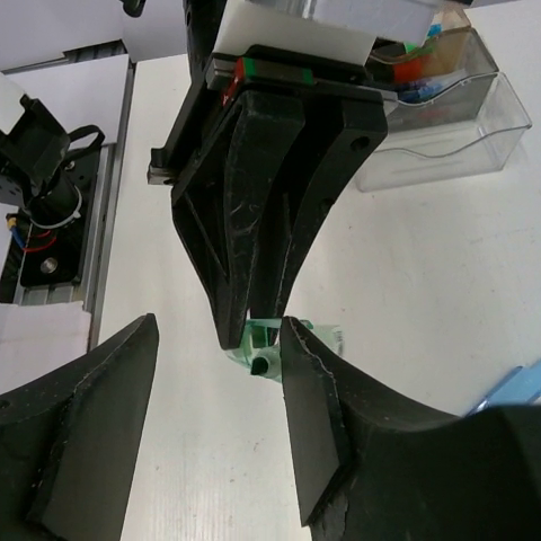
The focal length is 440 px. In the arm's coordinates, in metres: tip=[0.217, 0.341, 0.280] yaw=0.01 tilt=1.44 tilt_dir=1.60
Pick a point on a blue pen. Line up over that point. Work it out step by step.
Blue pen: pixel (523, 386)
Where the gripper would land: (270, 457)
Gap right in the picture ≈ 0.207 m
Gap up in the picture ≈ 0.047 m
Picture right, in the arm's axes = (cos(yaw), sin(yaw)) = (cos(0.01), sin(0.01)) = (1.000, 0.010)
Picture up, in the arm's axes = (-sin(yaw), cos(yaw)) = (-0.010, 1.000)
Move = gap right × picture right + gap up × picture up = 0.207 × (1.000, 0.010) + 0.047 × (-0.010, 1.000) = (0.207, 0.049) m
Target = tip + move = (0.217, 0.341) + (0.207, 0.049) = (0.424, 0.390) m
Distance to move = √(0.207² + 0.049²) = 0.213 m
Lined up before the move (within 0.02 m)? 0.213 ≥ 0.02, so no
